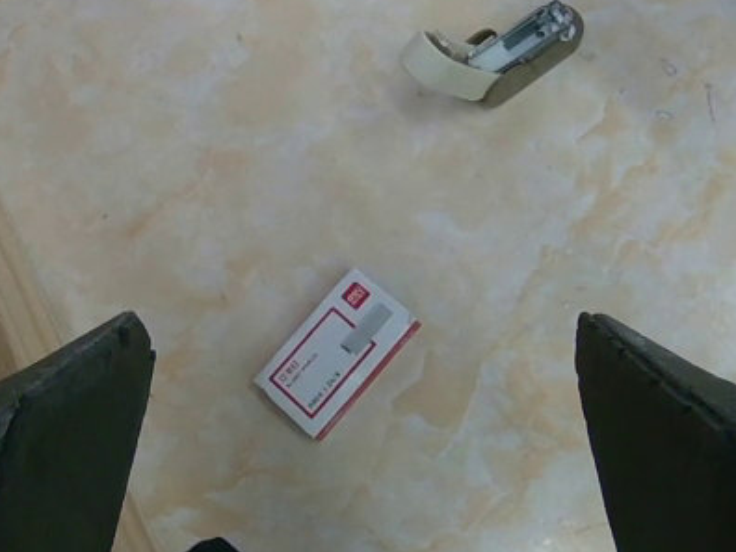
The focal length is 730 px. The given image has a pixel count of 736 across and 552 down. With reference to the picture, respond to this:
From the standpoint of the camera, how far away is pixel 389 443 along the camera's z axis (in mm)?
319

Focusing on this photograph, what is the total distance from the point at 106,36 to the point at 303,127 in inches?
5.05

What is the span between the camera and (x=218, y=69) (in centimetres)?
37.4

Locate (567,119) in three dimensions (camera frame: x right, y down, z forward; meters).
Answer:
(0.095, -0.074, 0.343)

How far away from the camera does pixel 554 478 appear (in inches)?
12.06

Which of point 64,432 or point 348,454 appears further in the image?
point 348,454

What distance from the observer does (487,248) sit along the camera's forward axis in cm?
33.3

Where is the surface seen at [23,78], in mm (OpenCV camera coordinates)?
(-189, -108, 389)

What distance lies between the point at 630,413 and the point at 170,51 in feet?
1.094

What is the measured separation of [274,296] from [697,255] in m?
0.191

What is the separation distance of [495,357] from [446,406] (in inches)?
1.18

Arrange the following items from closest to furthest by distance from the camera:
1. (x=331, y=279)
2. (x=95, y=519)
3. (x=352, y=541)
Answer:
(x=95, y=519), (x=352, y=541), (x=331, y=279)

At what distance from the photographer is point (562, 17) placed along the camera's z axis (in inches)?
13.41

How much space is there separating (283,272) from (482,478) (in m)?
0.128

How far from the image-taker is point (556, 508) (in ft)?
0.996

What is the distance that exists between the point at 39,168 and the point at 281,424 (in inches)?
7.38

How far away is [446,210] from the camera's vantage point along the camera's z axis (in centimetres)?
34.0

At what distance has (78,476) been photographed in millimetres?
113

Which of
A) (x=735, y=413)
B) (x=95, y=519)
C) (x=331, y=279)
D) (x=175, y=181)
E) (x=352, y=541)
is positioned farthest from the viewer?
(x=175, y=181)

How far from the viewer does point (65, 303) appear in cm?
35.5

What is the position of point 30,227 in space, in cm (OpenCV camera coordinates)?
(-17.3, -2.5, 36.7)

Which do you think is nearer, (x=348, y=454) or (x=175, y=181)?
(x=348, y=454)

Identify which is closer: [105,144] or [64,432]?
[64,432]
